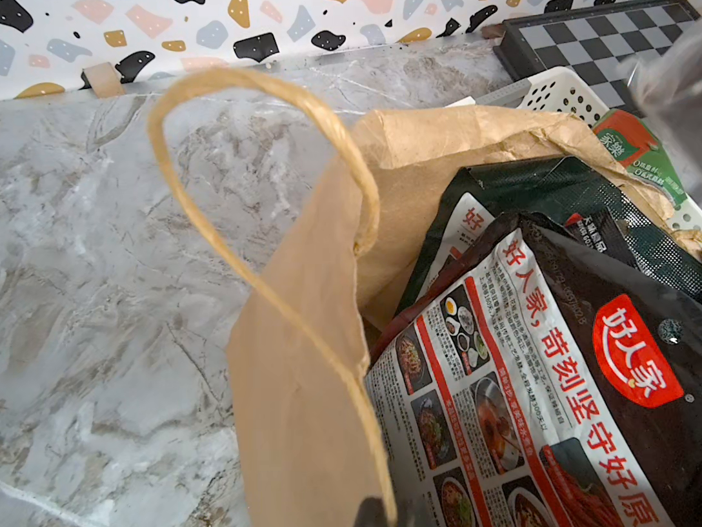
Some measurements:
hand lined up w/ the black packet at <553, 187> to within 4 cm? (yes/no)
no
Give me the range from the camera to the black packet at <553, 187>. A rough figure will do. Tell me briefly.
About 24 cm.
